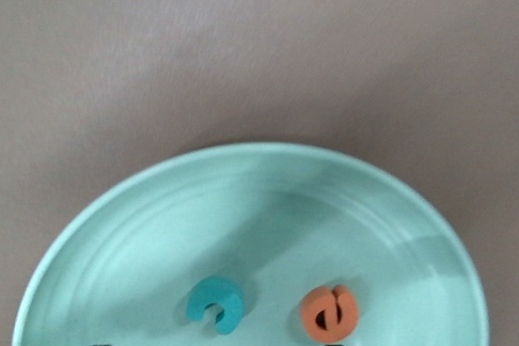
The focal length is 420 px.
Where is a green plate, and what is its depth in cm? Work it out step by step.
Location: (113, 251)
Edges: (24, 298), (484, 298)
Size in pixels = 484 - 24 = 460 px
Real size ≈ 18.4 cm
Depth = focal length * real size / size in pixels = 420 * 18.4 / 460 = 16.8 cm
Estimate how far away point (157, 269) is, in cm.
17.8
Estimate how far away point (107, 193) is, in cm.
14.7
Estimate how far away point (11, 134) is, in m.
0.165
